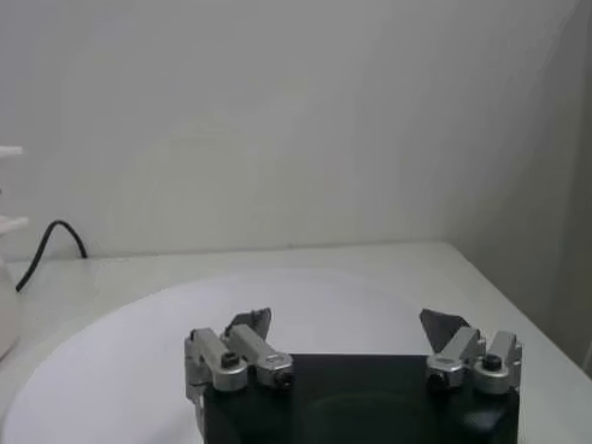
camera-nearest of point [333, 175] and point [46, 327]: point [46, 327]
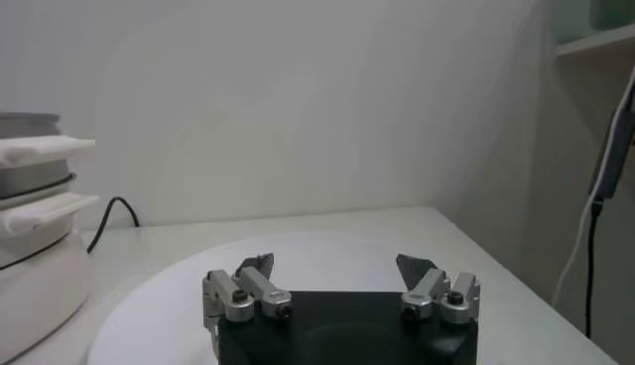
camera-nearest of point [390, 96] and point [150, 333]: point [150, 333]
